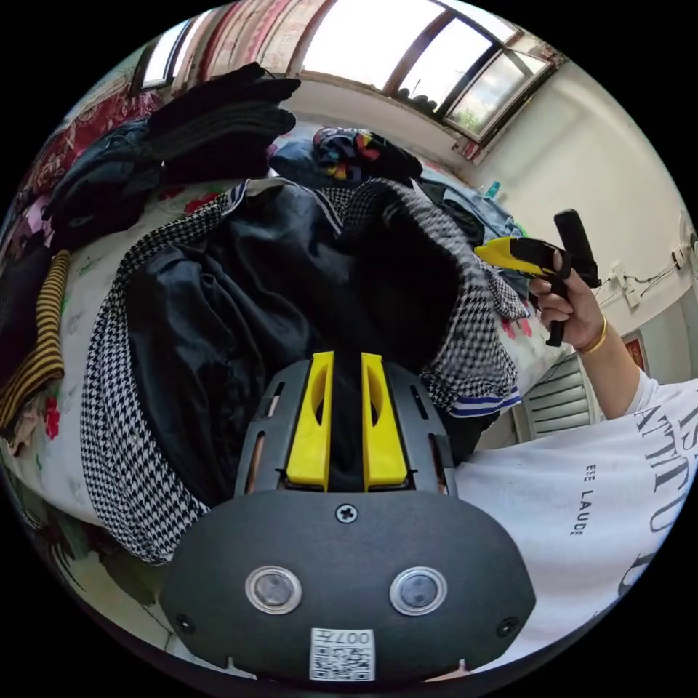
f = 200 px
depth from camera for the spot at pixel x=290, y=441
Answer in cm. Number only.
7.1
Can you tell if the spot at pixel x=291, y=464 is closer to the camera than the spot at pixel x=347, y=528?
No
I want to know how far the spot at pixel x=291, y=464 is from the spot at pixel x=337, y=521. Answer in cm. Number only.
2.8
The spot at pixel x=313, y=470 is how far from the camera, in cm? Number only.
6.3
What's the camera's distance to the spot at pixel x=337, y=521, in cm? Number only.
4.4
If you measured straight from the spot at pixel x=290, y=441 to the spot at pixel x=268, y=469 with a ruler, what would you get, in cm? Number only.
1.3
